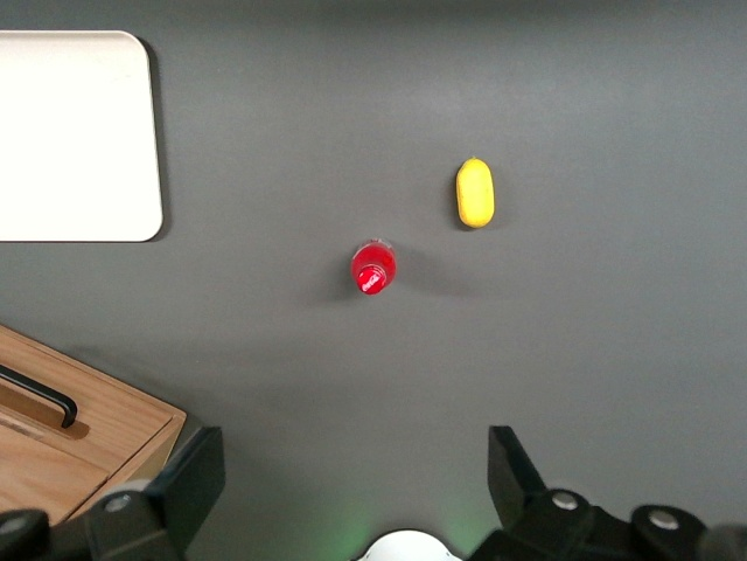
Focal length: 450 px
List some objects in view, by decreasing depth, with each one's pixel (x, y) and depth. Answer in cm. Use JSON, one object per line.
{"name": "white tray", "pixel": [78, 160], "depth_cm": 59.8}
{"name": "wooden drawer box", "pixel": [119, 434], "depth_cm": 57.0}
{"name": "red bottle", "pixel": [374, 265], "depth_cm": 49.3}

